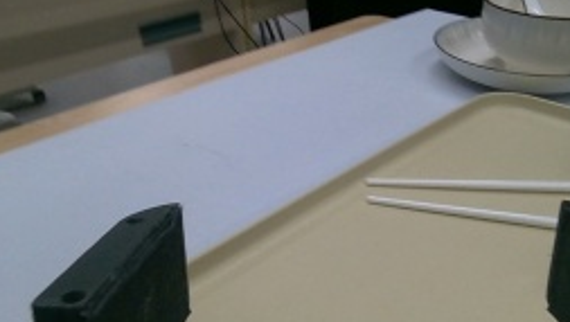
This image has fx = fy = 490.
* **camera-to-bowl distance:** 0.379 m
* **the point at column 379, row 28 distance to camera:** 0.628 m
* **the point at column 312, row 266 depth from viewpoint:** 0.251 m
